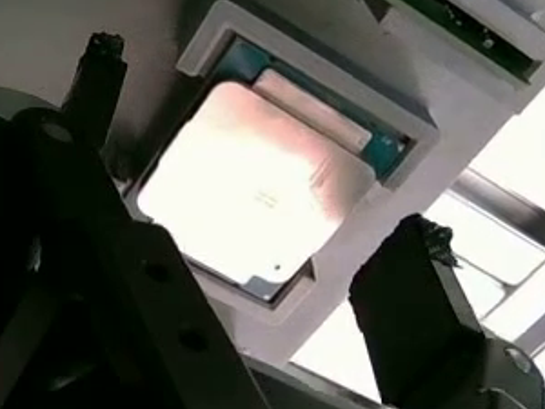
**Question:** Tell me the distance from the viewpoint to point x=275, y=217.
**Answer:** It's roughly 6.5in from the lens.

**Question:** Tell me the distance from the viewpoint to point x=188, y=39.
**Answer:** It's roughly 5.8in from the lens.

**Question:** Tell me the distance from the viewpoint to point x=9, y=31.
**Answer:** It's roughly 6.0in from the lens.

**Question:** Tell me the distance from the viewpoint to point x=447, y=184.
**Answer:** It's roughly 7.1in from the lens.

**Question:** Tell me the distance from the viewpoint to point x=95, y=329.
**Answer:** It's roughly 3.4in from the lens.

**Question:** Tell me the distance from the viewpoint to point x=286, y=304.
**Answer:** It's roughly 7.2in from the lens.

